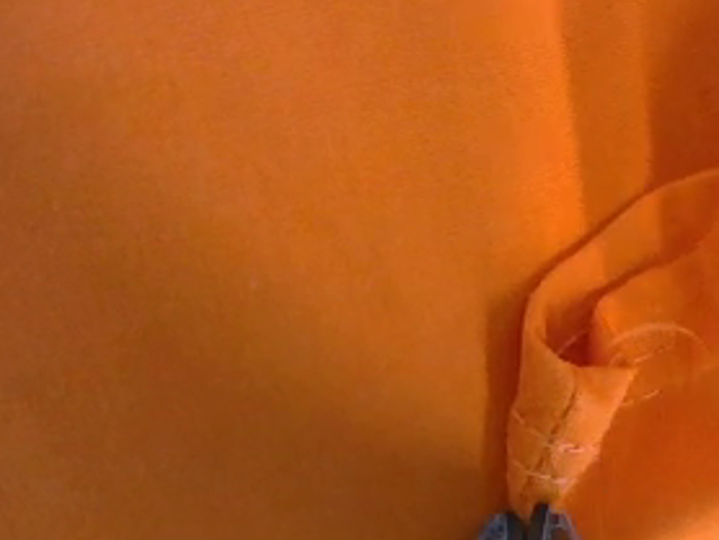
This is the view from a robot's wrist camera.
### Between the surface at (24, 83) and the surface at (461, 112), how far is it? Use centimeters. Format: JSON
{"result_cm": 5.0}

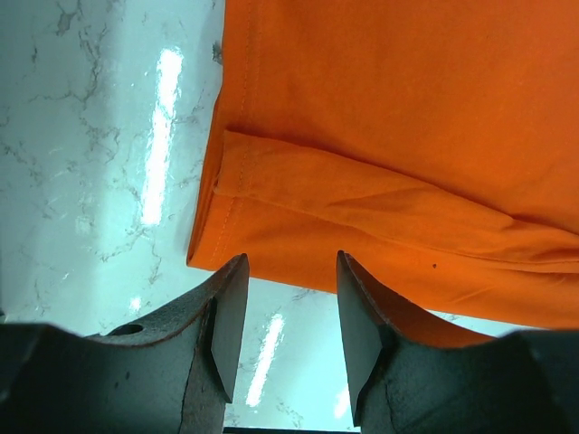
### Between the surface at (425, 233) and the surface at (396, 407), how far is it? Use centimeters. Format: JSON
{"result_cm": 17.8}

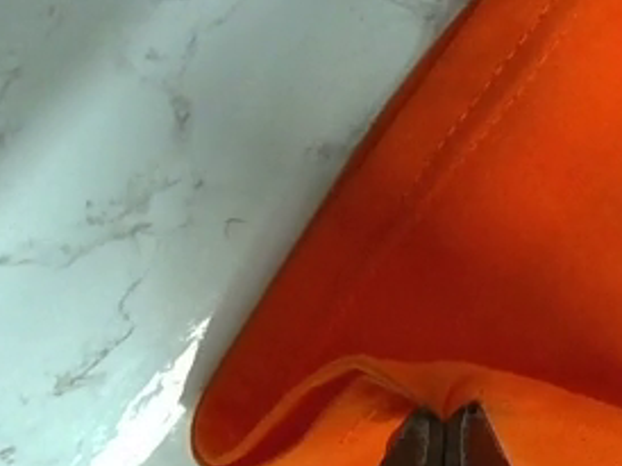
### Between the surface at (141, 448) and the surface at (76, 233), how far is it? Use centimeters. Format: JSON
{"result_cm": 5.0}

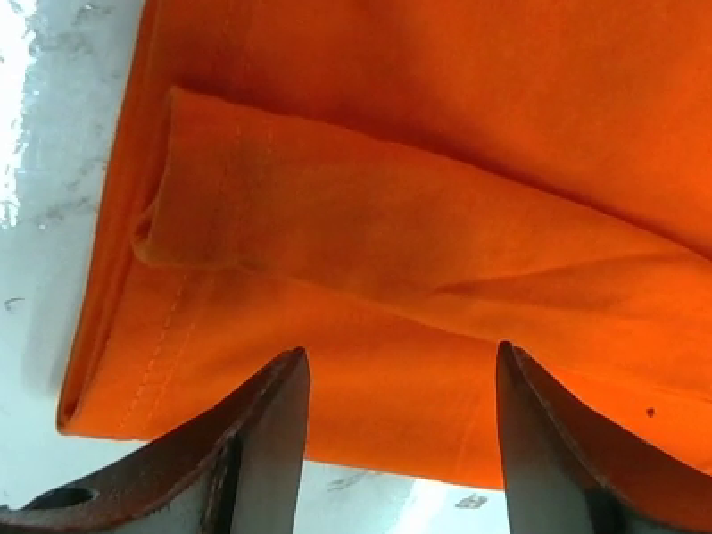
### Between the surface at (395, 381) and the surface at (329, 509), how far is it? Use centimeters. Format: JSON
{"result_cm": 5.4}

